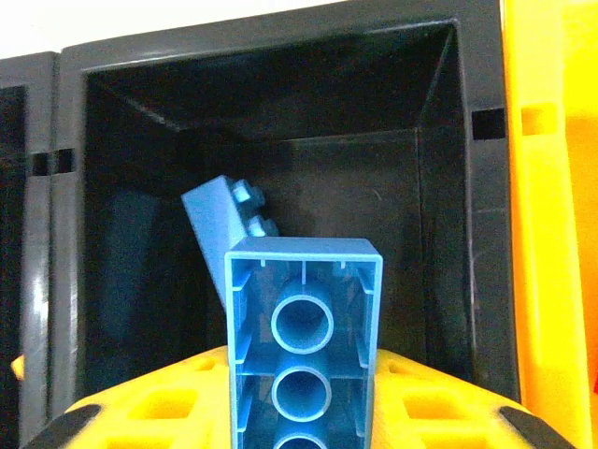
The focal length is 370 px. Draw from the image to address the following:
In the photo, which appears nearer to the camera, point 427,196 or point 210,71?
point 210,71

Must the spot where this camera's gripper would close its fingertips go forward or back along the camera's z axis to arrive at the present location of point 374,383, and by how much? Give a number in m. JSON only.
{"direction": "back", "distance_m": 0.020}

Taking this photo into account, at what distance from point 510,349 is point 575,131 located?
110 mm

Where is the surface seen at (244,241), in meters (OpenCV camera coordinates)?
(-0.012, 0.003, 0.084)

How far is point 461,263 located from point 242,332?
0.055 m

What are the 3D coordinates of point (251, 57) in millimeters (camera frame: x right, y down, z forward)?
(-13, -46, 99)

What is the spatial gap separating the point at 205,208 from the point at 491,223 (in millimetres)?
100

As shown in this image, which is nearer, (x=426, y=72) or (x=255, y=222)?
(x=426, y=72)

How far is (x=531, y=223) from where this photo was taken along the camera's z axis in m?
0.078

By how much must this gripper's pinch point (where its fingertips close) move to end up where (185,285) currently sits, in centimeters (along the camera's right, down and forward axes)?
(-4.8, -1.2, 6.0)

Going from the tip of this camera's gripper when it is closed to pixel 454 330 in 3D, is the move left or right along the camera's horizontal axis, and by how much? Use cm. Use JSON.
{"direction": "right", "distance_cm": 4.2}

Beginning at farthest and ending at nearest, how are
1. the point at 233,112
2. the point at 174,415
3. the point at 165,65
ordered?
the point at 233,112 > the point at 165,65 > the point at 174,415

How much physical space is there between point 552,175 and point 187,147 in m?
0.134

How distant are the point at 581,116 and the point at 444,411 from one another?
0.134m

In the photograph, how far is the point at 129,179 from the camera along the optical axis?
0.123m

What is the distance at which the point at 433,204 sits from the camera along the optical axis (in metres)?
0.131

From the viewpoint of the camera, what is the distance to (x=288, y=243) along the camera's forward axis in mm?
83

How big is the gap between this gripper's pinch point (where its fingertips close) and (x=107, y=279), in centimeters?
6.5

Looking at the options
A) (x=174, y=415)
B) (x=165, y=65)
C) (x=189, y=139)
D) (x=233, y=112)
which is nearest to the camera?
(x=174, y=415)

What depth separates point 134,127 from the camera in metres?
0.126

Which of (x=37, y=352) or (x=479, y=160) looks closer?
(x=479, y=160)

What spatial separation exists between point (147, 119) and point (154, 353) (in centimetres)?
8.4

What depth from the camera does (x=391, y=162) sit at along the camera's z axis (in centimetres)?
15.8

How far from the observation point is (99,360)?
10.6 cm

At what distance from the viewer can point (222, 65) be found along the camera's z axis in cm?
10.3

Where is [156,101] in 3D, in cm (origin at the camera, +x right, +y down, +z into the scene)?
(-4.8, -4.3, 12.5)

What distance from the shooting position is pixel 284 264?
0.285ft
